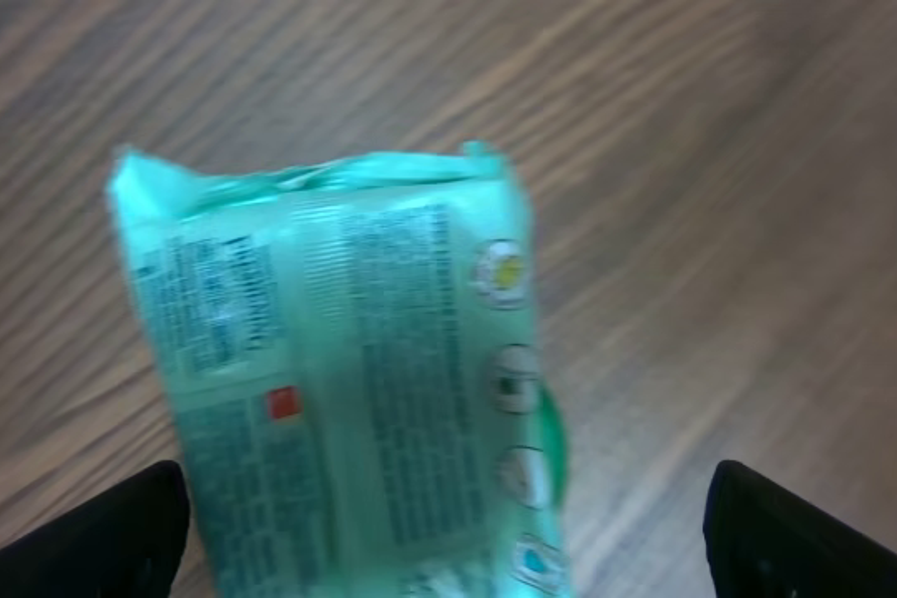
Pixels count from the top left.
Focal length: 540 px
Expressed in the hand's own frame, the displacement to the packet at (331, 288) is 2 centimeters left, 3 centimeters up and 1 centimeter forward.
